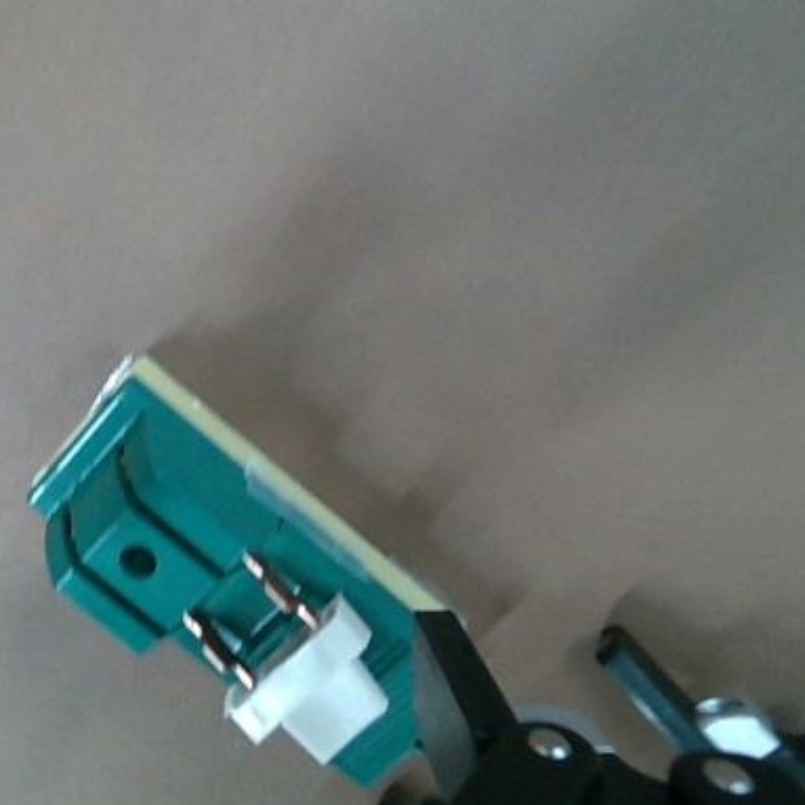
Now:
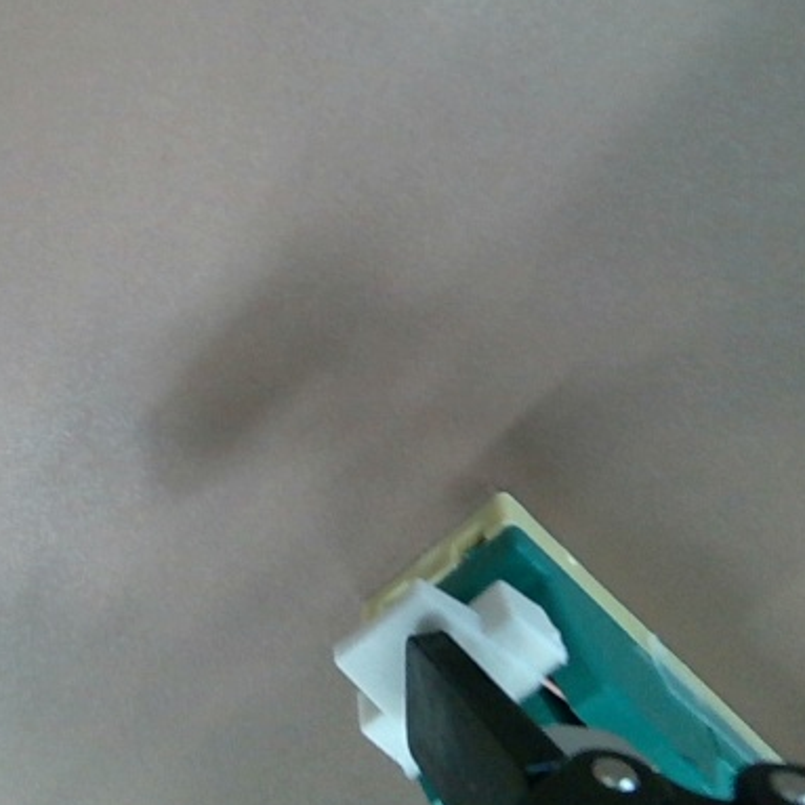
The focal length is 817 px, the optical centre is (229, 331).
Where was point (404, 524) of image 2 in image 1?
[72, 390]
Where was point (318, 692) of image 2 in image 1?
[27, 541]
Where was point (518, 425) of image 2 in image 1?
[146, 300]
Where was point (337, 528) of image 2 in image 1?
[21, 399]
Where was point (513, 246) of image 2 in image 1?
[123, 153]
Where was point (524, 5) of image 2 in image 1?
out of view
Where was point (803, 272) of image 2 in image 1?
[337, 158]
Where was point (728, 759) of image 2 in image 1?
[289, 537]
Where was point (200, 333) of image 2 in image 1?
out of view
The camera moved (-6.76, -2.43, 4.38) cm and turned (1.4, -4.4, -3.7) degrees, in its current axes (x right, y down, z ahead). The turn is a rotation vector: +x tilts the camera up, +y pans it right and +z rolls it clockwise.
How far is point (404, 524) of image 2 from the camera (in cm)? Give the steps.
In image 1: (72, 390)
Lens distortion: small
Without the rotation = (72, 390) rotated by (-1.4, 4.4, 3.7) degrees = (132, 401)
Shift in x = 132 - 404 = -272 px
Pixels from centre = 132 - 229 = -97 px
Depth = (focal length × move right - pixels from centre × move ahead) / shift = (817 × (-6.76) - (-97) × 4.38) / (-272) = (-5522.92 - (-424.86)) / (-272) = -5098.06 / (-272) = 18.7 cm
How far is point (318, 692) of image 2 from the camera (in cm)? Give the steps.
In image 1: (27, 541)
Lens distortion: small
Without the rotation = (27, 541) rotated by (-1.4, 4.4, 3.7) degrees = (78, 547)
Shift in x = 78 - 318 = -240 px
Pixels from centre = 78 - 229 = -151 px
Depth = (focal length × move right - pixels from centre × move ahead) / shift = (817 × (-6.76) - (-151) × 4.38) / (-240) = (-5522.92 - (-661.38)) / (-240) = -4861.54 / (-240) = 20.3 cm
